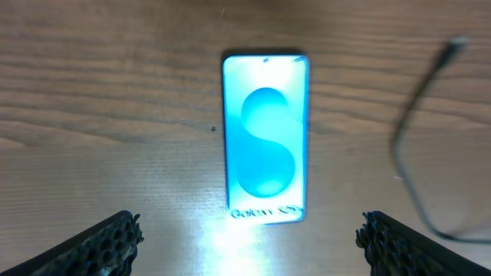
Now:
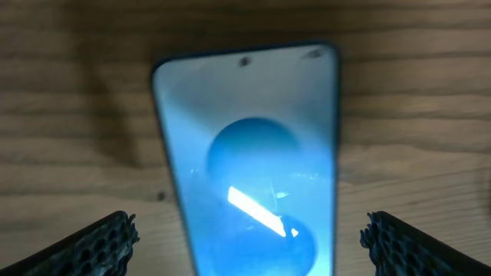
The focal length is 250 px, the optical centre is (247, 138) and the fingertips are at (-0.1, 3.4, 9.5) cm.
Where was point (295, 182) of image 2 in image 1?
[286, 125]
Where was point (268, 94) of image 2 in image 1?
[275, 76]
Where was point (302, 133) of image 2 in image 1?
[291, 99]
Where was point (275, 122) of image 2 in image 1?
[277, 91]
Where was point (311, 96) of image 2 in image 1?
[296, 80]
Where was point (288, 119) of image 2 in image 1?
[284, 90]
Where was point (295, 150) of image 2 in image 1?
[287, 108]
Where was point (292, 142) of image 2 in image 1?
[285, 103]
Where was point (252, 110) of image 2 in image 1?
[267, 83]
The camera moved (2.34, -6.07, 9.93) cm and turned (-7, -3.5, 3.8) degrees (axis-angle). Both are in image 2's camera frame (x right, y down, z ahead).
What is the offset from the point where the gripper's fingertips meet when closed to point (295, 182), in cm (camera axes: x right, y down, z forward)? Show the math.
Match in image 1: (286, 125)
Lens distortion: small
Corrected for the turn = (286, 125) rotated by (7, 3.5, -3.8) degrees = (301, 91)
Shift in y = 91 − 182 = -91 px
Pixels from centre = 91 − 138 = -47 px
Depth = (focal length × move down − pixels from centre × move ahead) / shift = (250 × (-6.07) − (-47) × 9.93) / (-91) = (-1517.5 − (-466.71)) / (-91) = -1050.79 / (-91) = 11.5 cm
Right of the camera = (x − centre x) × depth / focal length = (295 − 247) × 11.5 / 250 = 2.2 cm
Down from the camera = (y − centre y) × depth / focal length = (182 − 138) × 11.5 / 250 = 2.0 cm
From the fingertips = (right, down, depth) − fingertips = (2.2, 2.0, 11.5) − (-0.1, 3.4, 9.5) = (2.3, -1.4, 2.0) cm
Would the fingertips close on that exact spot? no
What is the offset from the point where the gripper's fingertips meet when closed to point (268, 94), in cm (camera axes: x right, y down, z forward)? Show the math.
Match in image 1: (275, 76)
Lens distortion: small
Corrected for the turn = (275, 76) rotated by (7, 3.5, -3.8) degrees = (287, 39)
Shift in y = 39 − 94 = -55 px
Pixels from centre = 39 − 138 = -99 px
Depth = (focal length × move down − pixels from centre × move ahead) / shift = (250 × (-6.07) − (-99) × 9.93) / (-55) = (-1517.5 − (-983.07)) / (-55) = -534.43 / (-55) = 9.7 cm
Right of the camera = (x − centre x) × depth / focal length = (268 − 247) × 9.7 / 250 = 0.8 cm
Down from the camera = (y − centre y) × depth / focal length = (94 − 138) × 9.7 / 250 = -1.7 cm
From the fingertips = (right, down, depth) − fingertips = (0.8, -1.7, 9.7) − (-0.1, 3.4, 9.5) = (0.9, -5.1, 0.2) cm
Would the fingertips close on that exact spot? no
